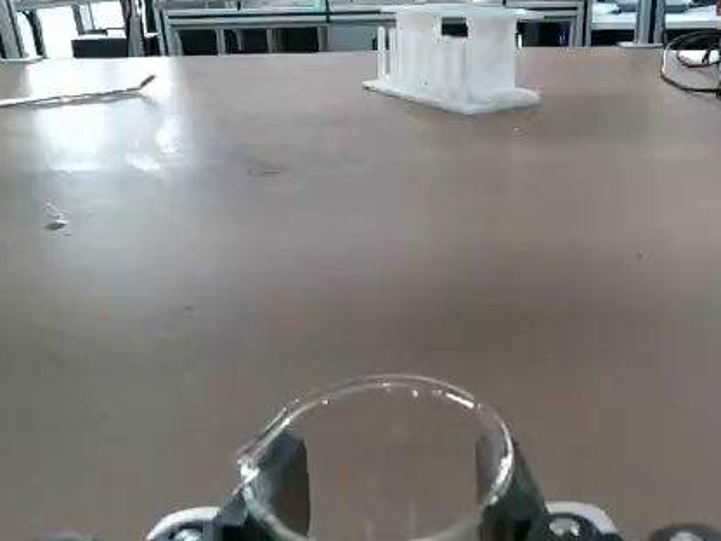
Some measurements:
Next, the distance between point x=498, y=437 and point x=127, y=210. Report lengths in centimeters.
34.8
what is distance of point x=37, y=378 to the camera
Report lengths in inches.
10.5
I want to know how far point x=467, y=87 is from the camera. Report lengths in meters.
0.671
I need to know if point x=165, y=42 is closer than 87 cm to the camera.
No
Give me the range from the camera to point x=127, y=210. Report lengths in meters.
0.441
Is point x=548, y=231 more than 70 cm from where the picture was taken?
No
